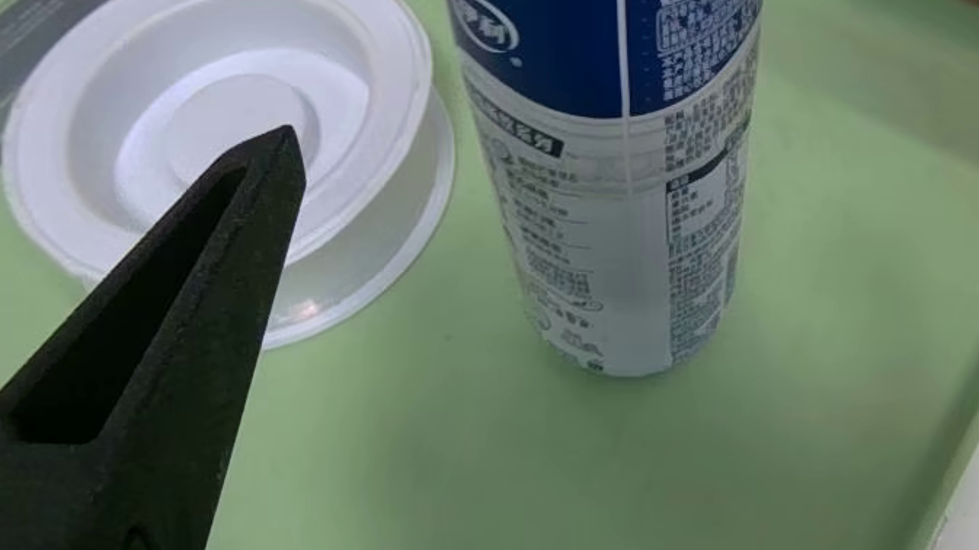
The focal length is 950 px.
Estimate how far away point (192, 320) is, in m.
0.09
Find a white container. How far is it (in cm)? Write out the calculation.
Location: (262, 40)
Edges: (39, 65), (445, 200)
Span in pixels = sqrt((445 - 39)^2 + (200 - 65)^2) = 428 px
True span ≈ 10.9 cm
Depth = focal length * true span / span in pixels = 950 * 10.9 / 428 = 24.2 cm
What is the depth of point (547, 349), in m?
0.23
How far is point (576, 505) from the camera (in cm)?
20.7
